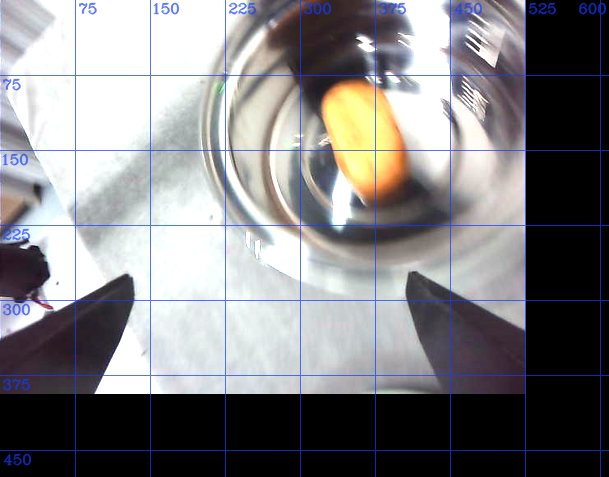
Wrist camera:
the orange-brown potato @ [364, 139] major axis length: 99 millimetres
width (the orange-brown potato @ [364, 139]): 49 millimetres
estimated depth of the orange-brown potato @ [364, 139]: 269 millimetres
